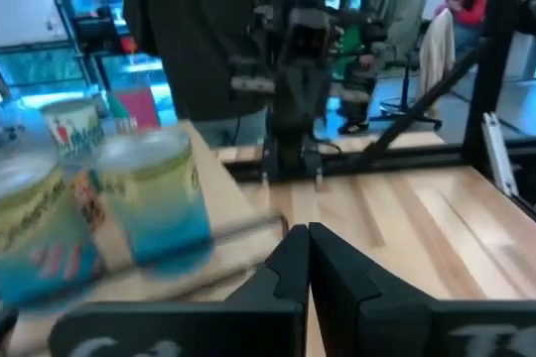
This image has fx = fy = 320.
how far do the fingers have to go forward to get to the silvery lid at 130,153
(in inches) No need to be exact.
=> 4
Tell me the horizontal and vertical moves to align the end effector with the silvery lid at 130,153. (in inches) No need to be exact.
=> left 4, then up 0
